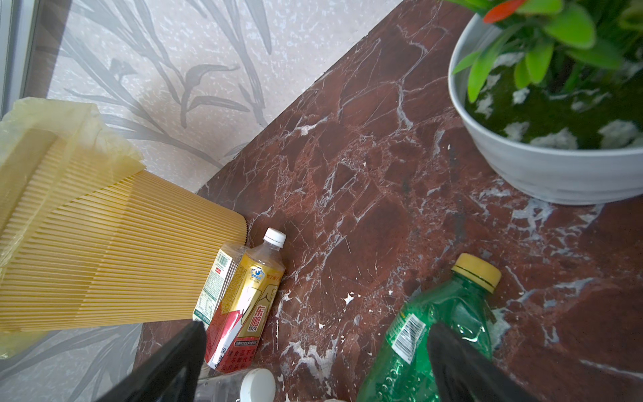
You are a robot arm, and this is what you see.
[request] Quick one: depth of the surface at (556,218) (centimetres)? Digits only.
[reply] 17.6
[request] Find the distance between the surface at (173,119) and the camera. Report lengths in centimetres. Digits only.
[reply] 53.5
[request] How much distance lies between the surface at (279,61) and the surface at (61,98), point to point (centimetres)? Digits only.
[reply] 46.0
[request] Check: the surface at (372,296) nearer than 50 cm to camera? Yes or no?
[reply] Yes.
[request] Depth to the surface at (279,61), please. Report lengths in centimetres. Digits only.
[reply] 45.2
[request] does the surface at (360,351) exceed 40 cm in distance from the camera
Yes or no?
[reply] No.
